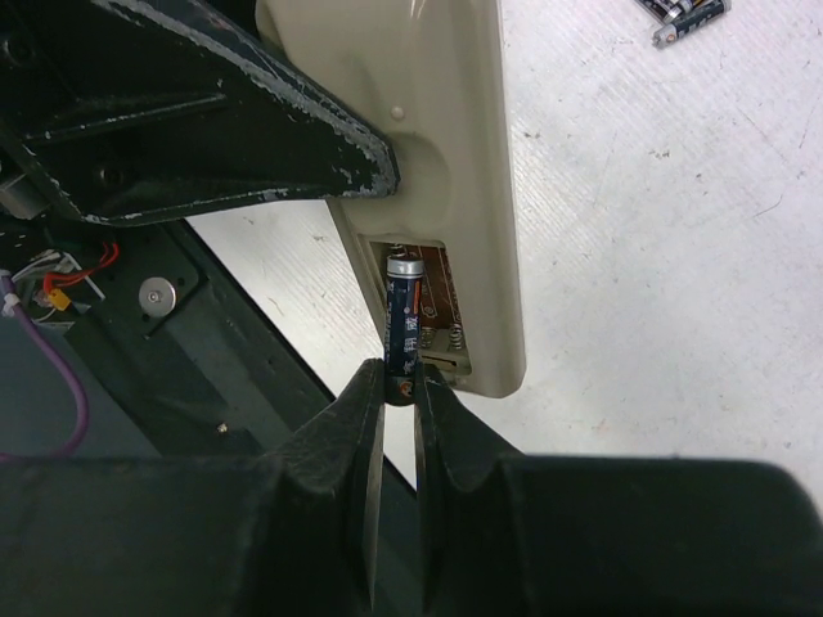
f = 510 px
the dark battery at (404, 270) depth from viewpoint - 13.5 centimeters
the dark battery at (404, 270) tip-to-tip length - 4.2 centimeters
